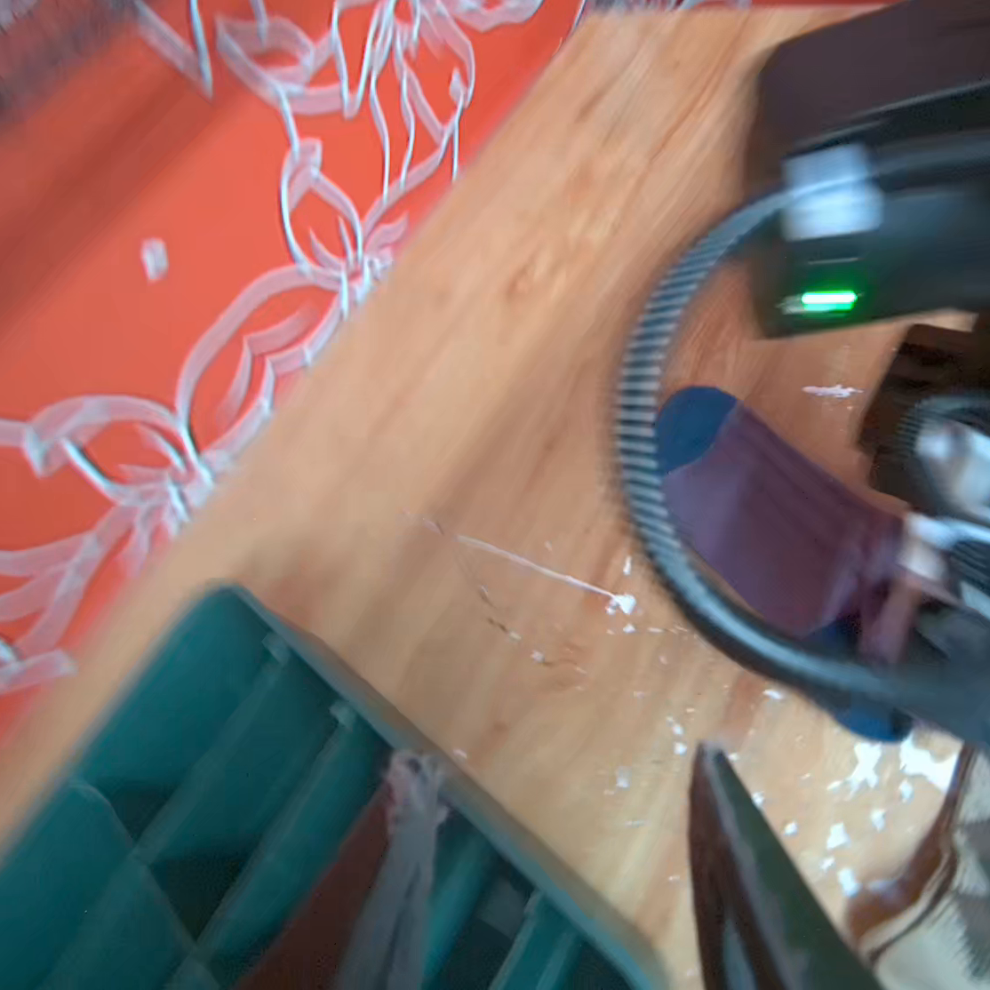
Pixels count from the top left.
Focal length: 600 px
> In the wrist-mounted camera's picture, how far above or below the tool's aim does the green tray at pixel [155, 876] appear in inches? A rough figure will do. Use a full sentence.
The TCP, moving up or down in the tool frame to center on the green tray, needs to go 8in down.
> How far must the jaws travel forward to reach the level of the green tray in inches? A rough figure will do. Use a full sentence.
The fingertips would draw even with the green tray after a forward move of 4in.
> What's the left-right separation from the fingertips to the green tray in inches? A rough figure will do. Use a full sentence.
The sideways correction needed to align the end effector with the green tray is 7in left.
